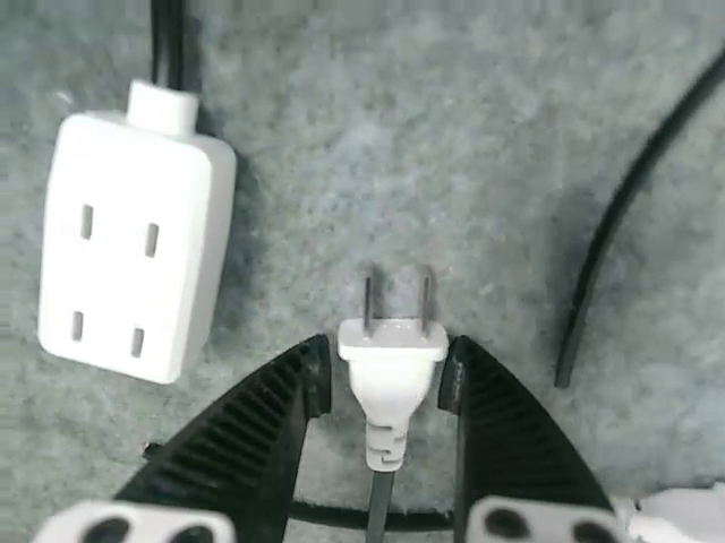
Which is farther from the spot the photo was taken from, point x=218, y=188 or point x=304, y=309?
Point x=304, y=309 lies farther out.
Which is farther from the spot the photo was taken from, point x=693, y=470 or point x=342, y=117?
Point x=693, y=470 lies farther out.
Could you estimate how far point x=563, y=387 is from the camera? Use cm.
About 12.5 centimeters from the camera.
